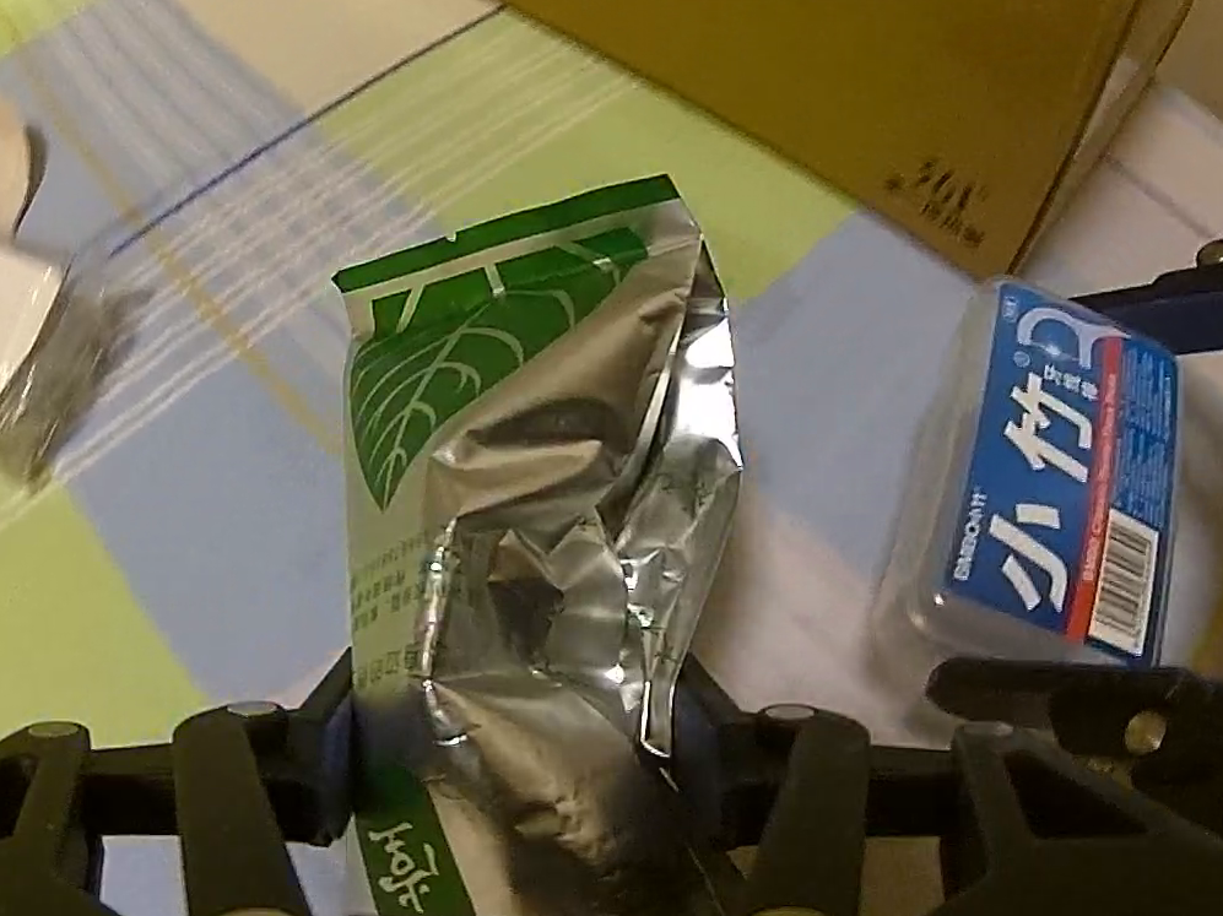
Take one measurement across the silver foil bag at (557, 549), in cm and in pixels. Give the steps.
Actual size ≈ 5.8 cm
Edge pixels: (349, 558), (724, 542)
Size in the image = √((724 − 349)² + (558 − 542)²) = 375 px
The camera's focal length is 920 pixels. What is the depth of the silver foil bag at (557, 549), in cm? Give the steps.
Distance = focal length × actual size / size in the image = 920 × 5.8 / 375 = 14.2 cm
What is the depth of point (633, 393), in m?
0.14
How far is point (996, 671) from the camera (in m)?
0.15
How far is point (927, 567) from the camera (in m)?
0.15
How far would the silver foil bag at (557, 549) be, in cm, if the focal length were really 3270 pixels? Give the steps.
Distance = focal length × actual size / size in the image = 3270 × 5.8 / 375 = 50.6 cm
